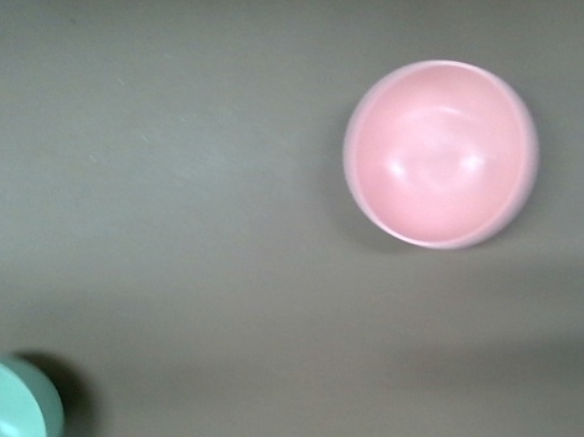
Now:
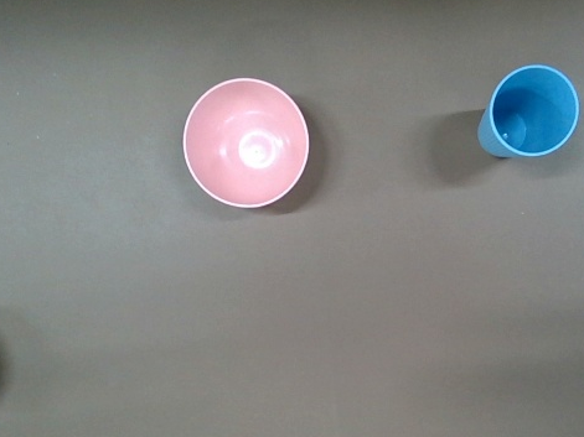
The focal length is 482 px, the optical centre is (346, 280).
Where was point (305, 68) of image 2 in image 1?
[514, 45]
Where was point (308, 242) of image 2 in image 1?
[499, 288]
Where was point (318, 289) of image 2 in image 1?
[507, 351]
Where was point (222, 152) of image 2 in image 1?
[395, 166]
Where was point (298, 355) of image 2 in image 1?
[472, 435]
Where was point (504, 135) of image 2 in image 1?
out of view
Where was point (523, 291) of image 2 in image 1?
out of view
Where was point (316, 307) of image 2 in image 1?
[503, 375]
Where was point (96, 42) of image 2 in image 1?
[222, 11]
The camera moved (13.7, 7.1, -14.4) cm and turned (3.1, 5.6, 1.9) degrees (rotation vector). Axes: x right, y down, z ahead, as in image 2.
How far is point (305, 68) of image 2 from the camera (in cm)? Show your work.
Same point in image 1: (514, 45)
Lens distortion: small
Corrected for the turn = (514, 45) rotated by (-3.1, -5.6, -1.9) degrees = (452, 78)
Disparity in x = 452 - 305 = 147 px
Pixels from centre = 452 - 346 = 106 px
Depth = (focal length · move right - pixels from centre · move ahead) / disparity = (482 · 13.7 - 106 · (-14.4)) / 147 = (6603.4 - (-1526.4)) / 147 = 8129.8 / 147 = 55.3 cm
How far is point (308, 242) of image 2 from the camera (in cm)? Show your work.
Same point in image 1: (499, 288)
Lens distortion: small
Corrected for the turn = (499, 288) rotated by (-3.1, -5.6, -1.9) degrees = (449, 309)
Disparity in x = 449 - 308 = 141 px
Pixels from centre = 449 - 346 = 103 px
Depth = (focal length · move right - pixels from centre · move ahead) / disparity = (482 · 13.7 - 103 · (-14.4)) / 141 = (6603.4 - (-1483.2)) / 141 = 8086.6 / 141 = 57.4 cm
